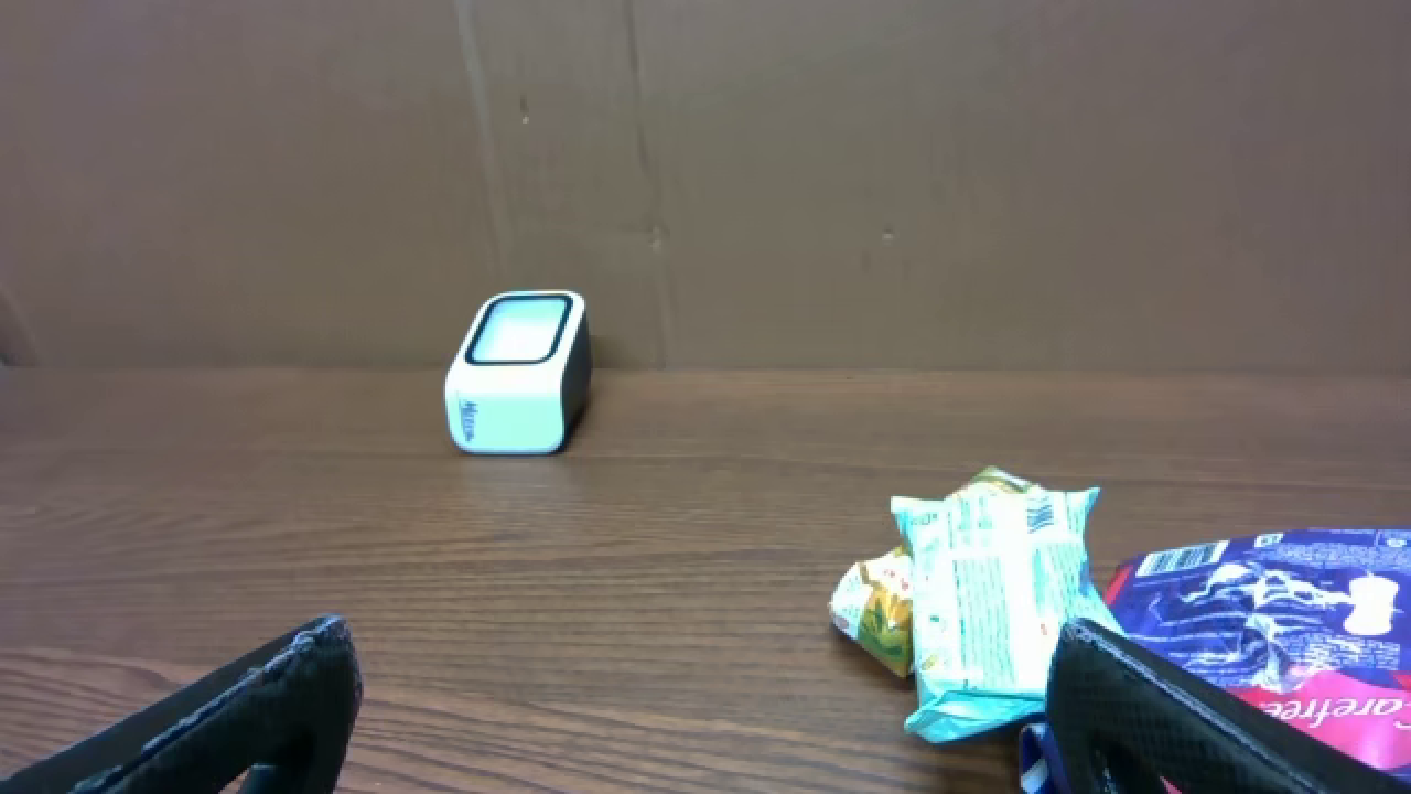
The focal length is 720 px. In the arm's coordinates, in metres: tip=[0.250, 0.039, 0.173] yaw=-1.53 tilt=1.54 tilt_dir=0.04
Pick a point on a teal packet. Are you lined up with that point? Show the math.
Teal packet: pixel (1002, 583)
Where the gripper would land if lowered vertically: below the image
Gap right in the image ≈ 0.104 m
Gap up in the image ≈ 0.140 m
Image right, in the arm's axes = (cos(yaw), sin(yaw)) = (cos(-1.53), sin(-1.53)) = (0.041, -0.999)
Image up, in the arm's axes = (-sin(yaw), cos(yaw)) = (0.999, 0.041)
Move = gap right × image right + gap up × image up = 0.104 × (0.041, -0.999) + 0.140 × (0.999, 0.041) = (0.144, -0.098) m
Goal = tip + move = (0.250, 0.039) + (0.144, -0.098) = (0.394, -0.059) m
Distance to move = √(0.144² + (-0.098)²) = 0.174 m
Lined up (within 0.02 m)? 0.174 ≥ 0.02, so no
